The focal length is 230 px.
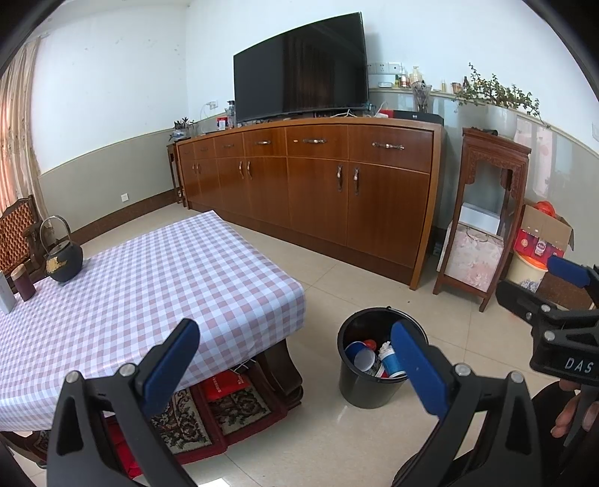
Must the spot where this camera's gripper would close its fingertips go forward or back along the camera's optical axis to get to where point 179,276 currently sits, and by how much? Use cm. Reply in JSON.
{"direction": "forward", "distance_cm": 28.4}

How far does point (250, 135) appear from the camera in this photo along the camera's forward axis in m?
1.272

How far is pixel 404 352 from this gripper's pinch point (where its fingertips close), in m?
0.067

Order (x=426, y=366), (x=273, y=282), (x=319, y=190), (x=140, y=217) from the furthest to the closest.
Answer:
(x=140, y=217)
(x=319, y=190)
(x=273, y=282)
(x=426, y=366)

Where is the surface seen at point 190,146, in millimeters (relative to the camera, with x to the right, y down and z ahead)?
(-943, -1007, 1787)

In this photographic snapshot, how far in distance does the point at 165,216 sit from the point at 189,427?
2.274 meters

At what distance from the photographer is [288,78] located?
1.189 meters

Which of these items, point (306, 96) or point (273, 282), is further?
point (306, 96)

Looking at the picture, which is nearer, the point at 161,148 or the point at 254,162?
the point at 254,162

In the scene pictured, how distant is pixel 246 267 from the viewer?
0.427 meters

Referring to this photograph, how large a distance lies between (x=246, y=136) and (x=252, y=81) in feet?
1.940

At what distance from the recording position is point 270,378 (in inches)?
19.83

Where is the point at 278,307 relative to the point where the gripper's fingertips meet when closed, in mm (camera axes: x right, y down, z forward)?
(-22, 46, 219)

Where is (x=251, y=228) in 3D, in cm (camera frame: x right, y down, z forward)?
(-30.4, -19.9, 167.5)

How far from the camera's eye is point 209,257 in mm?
469

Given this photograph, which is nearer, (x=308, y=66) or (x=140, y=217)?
(x=308, y=66)

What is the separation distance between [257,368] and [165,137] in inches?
108.65

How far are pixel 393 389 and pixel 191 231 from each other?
682 mm

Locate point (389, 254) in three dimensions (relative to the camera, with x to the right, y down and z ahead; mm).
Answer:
(463, -3, 1027)

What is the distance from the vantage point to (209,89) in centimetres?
190.6

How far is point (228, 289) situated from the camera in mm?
374

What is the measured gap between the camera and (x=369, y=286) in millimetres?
1048

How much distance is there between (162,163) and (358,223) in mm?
2456

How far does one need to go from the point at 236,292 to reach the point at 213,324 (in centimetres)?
7.3

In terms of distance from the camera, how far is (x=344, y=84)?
995 mm

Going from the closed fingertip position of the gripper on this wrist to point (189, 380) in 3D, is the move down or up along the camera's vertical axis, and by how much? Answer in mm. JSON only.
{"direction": "down", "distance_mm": 164}

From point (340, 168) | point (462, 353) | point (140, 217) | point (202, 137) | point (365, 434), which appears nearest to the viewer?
point (365, 434)
